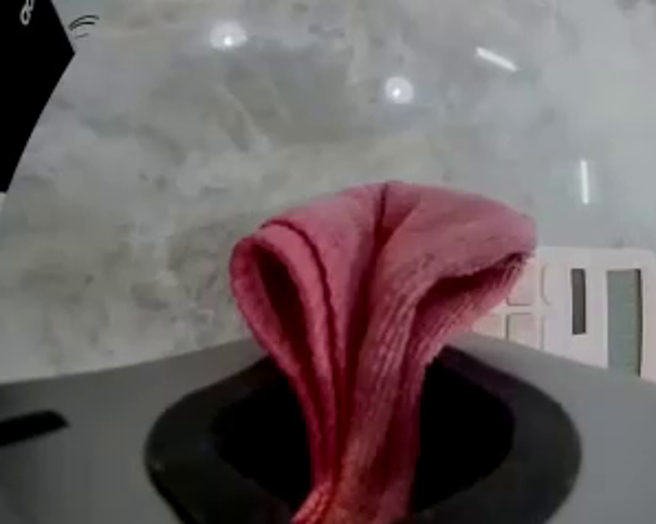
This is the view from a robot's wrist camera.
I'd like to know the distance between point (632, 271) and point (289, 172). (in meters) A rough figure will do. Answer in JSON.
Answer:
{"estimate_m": 0.17}
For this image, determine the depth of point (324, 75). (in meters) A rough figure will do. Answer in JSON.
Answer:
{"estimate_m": 0.14}
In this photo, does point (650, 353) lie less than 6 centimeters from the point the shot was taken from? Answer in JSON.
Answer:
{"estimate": false}
